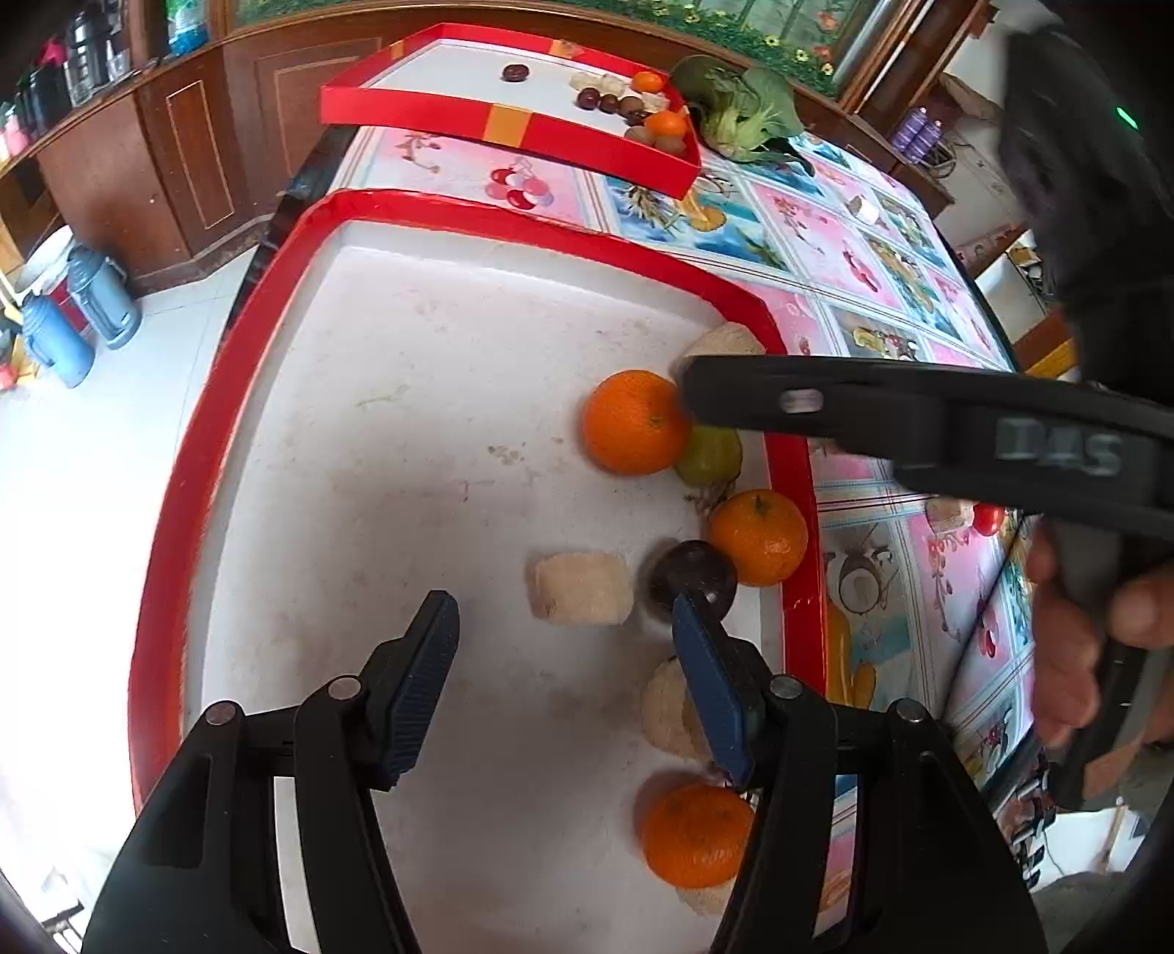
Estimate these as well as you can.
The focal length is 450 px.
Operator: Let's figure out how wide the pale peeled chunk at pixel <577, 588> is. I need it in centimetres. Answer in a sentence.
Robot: A grasp on the pale peeled chunk at pixel <577, 588> requires a jaw opening of about 2.0 cm.
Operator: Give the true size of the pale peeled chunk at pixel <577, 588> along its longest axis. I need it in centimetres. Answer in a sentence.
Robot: Measured end to end, the pale peeled chunk at pixel <577, 588> is approximately 2.8 cm.
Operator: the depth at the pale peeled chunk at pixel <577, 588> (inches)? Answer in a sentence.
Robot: The estimated depth of the pale peeled chunk at pixel <577, 588> from the camera is 4.7 in.
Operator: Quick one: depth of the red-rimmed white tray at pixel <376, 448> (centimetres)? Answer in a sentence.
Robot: Seen from the camera, the red-rimmed white tray at pixel <376, 448> lies at a depth of 13.8 cm.
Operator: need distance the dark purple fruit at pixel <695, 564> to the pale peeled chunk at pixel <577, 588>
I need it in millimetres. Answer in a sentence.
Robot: A straight line from the dark purple fruit at pixel <695, 564> to the pale peeled chunk at pixel <577, 588> would be 39 mm long.
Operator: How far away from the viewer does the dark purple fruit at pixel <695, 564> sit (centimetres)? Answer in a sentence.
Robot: The dark purple fruit at pixel <695, 564> has a depth from the camera of 13.2 cm.
